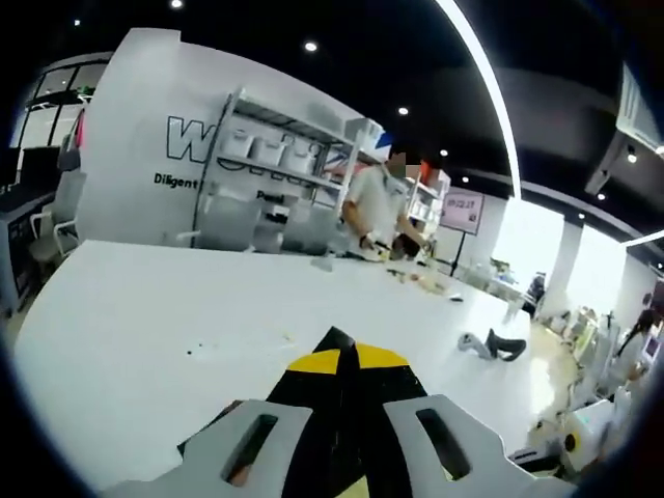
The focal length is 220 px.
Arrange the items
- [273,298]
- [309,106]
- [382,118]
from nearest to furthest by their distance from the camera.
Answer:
[273,298] → [309,106] → [382,118]

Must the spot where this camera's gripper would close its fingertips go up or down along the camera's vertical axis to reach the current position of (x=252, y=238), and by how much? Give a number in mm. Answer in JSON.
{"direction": "up", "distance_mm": 138}

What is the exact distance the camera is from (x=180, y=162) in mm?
1782

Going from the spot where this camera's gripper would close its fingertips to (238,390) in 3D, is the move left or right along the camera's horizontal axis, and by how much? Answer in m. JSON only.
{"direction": "left", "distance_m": 0.160}

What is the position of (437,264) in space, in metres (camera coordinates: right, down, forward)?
(0.893, 0.139, 1.828)

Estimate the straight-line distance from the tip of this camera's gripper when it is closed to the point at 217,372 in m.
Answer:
0.314

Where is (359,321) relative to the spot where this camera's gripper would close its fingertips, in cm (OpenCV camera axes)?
(6.9, 17.0, 51.8)

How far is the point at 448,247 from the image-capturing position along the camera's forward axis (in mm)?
4319

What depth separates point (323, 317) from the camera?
23.85 inches

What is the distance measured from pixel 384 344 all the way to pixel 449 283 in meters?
1.152

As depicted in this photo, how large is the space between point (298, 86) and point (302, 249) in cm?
219.4

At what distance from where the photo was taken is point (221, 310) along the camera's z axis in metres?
0.476

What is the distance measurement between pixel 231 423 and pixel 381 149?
13.160ft

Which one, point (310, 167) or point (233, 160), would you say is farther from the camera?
point (310, 167)

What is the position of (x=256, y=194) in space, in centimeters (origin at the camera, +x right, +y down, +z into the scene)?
(-99.3, -66.3, 252.7)

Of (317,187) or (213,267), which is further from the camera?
(317,187)

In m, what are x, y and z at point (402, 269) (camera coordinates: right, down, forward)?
(0.456, 0.147, 1.510)

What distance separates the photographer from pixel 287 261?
39.39 inches

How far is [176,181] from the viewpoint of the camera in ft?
5.995

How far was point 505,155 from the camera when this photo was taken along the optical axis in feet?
9.795

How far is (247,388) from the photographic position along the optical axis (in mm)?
290

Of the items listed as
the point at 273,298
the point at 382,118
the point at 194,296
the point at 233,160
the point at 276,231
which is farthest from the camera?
the point at 382,118

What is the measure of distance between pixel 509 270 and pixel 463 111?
2700 millimetres

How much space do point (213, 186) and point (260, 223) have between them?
2.100 feet

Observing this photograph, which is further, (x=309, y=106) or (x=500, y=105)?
(x=309, y=106)

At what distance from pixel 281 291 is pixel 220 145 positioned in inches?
65.29

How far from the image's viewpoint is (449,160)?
14.677 feet
